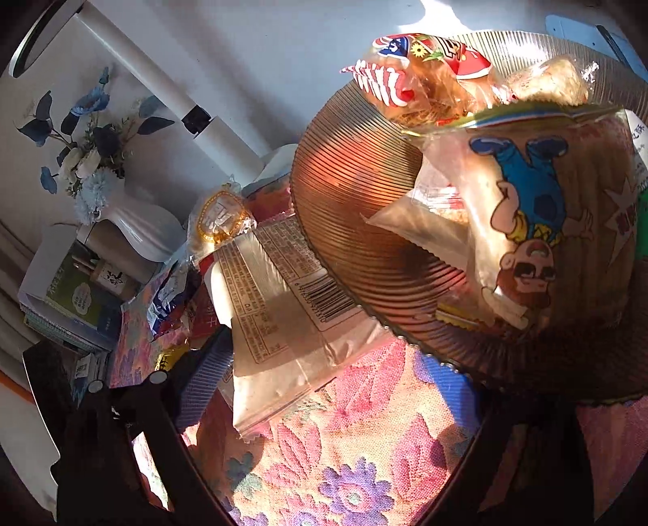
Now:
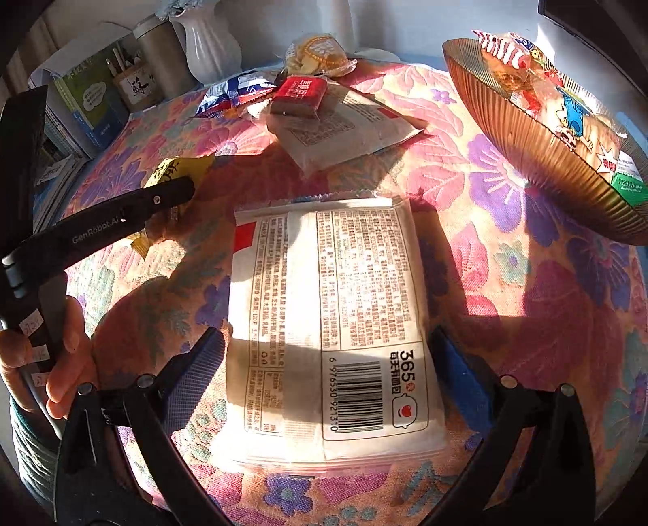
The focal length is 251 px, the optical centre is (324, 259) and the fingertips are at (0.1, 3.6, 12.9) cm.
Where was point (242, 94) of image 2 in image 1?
[169, 312]
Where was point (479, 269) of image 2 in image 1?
[432, 475]
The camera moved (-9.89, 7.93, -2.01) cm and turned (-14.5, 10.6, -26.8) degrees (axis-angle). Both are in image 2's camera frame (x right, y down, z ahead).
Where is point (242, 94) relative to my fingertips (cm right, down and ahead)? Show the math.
In image 1: (169, 312)
Lens distortion: too large to triangulate
Depth by eye ≈ 18.2 cm
Right of the camera ≈ -7.4 cm
Down from the camera ≈ -15.0 cm
From the fingertips = (right, down, depth) - fingertips = (-7.4, -15.0, 18.2) - (0.1, 3.6, 12.9) = (-7.5, -18.6, 5.3) cm
Between the fingers? no
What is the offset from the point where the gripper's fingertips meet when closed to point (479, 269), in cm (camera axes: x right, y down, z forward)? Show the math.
In image 1: (432, 475)
Lens distortion: too large to triangulate
Depth by eye ≈ 12.2 cm
Right of the camera ≈ 8.8 cm
Down from the camera ≈ 0.6 cm
From the fingertips = (right, down, depth) - fingertips = (8.8, 0.6, 12.2) - (0.1, 3.6, 12.9) = (8.7, -3.0, -0.7) cm
Between the fingers? no
